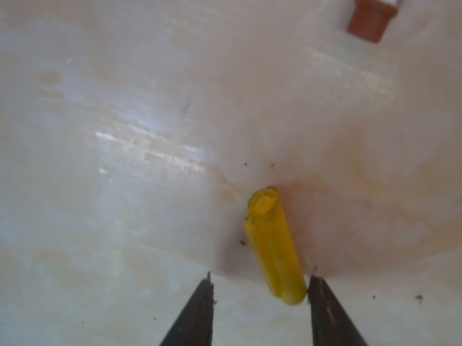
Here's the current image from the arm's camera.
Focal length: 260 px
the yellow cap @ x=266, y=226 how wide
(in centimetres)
1.4 centimetres
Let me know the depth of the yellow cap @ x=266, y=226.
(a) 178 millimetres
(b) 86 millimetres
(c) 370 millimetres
b
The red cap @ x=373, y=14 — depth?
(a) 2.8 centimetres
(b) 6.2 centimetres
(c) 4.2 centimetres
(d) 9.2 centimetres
b
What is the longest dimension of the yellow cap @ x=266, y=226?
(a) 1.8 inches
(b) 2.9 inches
a
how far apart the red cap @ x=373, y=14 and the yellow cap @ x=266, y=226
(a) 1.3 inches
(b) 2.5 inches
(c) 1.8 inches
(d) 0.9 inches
b
